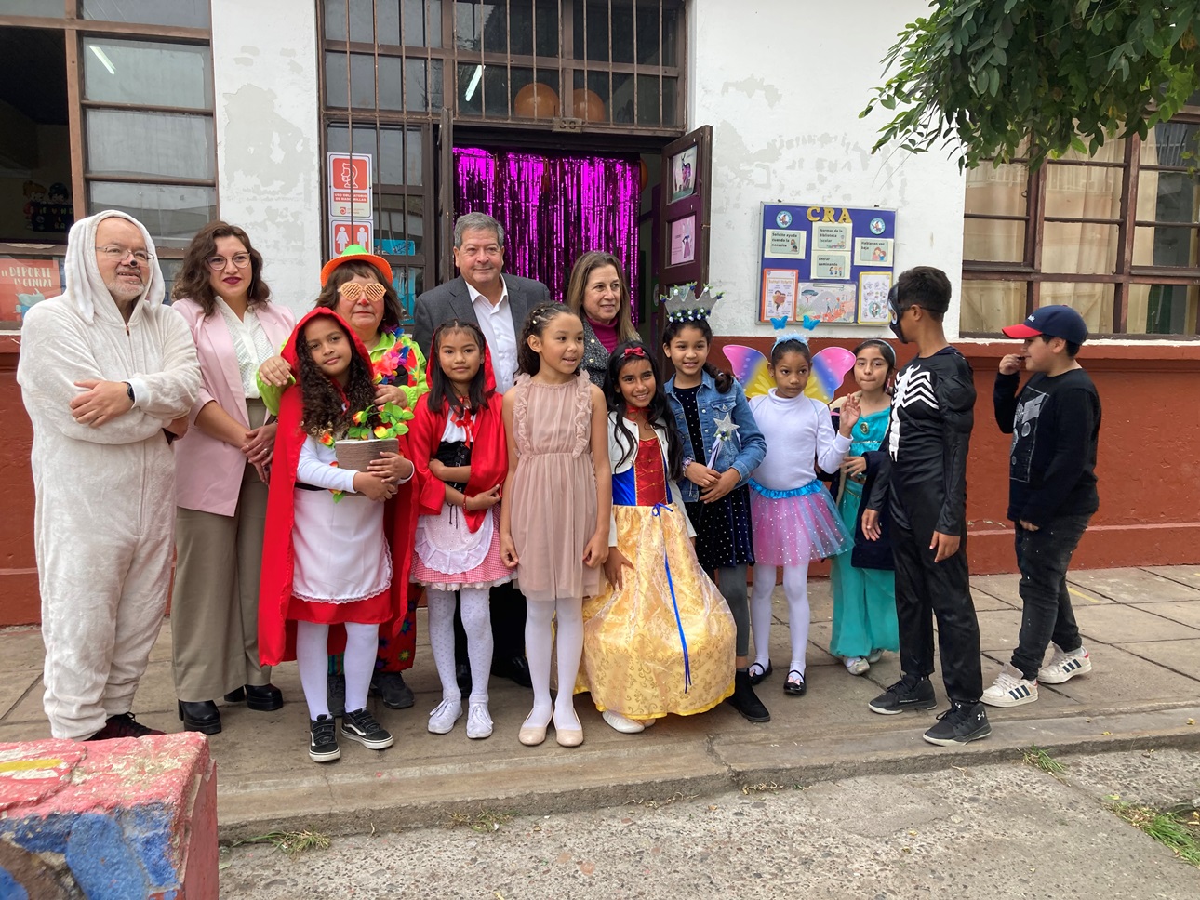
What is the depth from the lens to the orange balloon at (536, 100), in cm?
535.9
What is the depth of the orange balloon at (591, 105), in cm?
546.5
